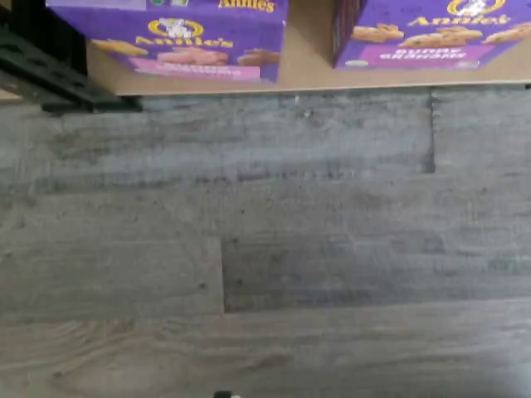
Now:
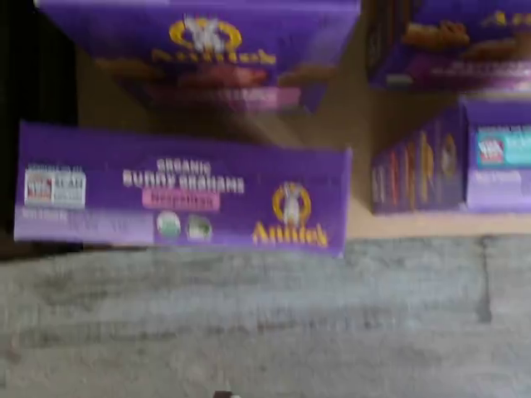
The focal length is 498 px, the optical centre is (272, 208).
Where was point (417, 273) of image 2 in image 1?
[374, 131]
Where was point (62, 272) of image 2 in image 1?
[70, 130]
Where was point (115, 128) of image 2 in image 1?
out of view
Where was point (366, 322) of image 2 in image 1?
[329, 173]
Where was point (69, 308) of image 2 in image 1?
[77, 161]
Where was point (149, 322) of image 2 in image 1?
[146, 173]
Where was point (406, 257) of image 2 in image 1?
[364, 118]
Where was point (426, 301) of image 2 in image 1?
[380, 155]
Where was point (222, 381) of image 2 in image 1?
[208, 221]
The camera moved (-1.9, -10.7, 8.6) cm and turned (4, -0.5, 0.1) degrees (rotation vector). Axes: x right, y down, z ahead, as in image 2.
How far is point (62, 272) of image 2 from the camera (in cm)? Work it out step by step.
Match in image 1: (70, 130)
Lens distortion: small
Corrected for the turn = (70, 130) rotated by (-4, 0.5, -0.1) degrees = (77, 166)
Shift in y = 166 - 272 = -106 px
Pixels from centre = 166 - 208 = -42 px
Depth = (focal length * move down - pixels from centre * move ahead) / shift = (498 * (-10.7) - (-42) * 8.6) / (-106) = (-5328.6 - (-361.2)) / (-106) = -4967.4 / (-106) = 46.9 cm
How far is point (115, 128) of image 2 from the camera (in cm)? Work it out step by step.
Match in image 1: out of view, so can't triangulate
Depth ≈ 41.0 cm
